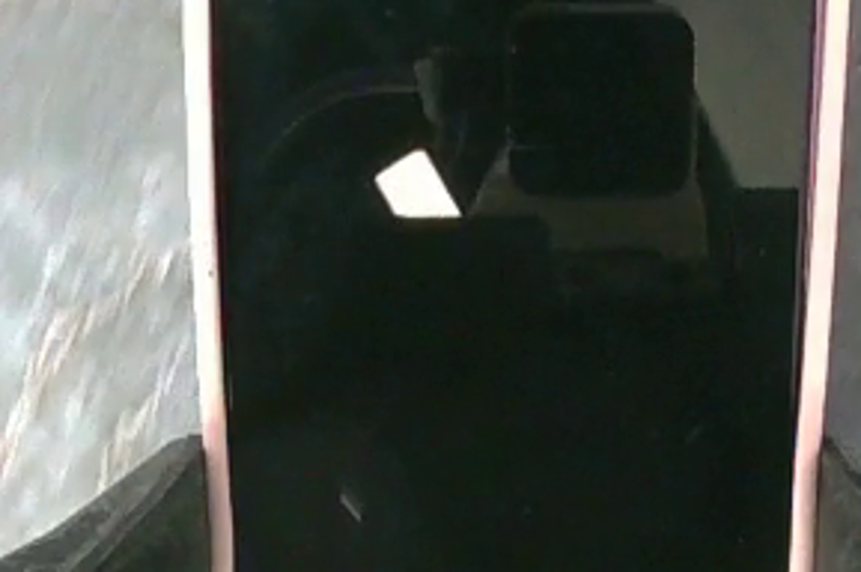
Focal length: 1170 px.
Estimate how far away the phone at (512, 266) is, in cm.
13.6
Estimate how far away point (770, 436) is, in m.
0.135
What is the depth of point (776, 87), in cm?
12.9
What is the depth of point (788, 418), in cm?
13.5
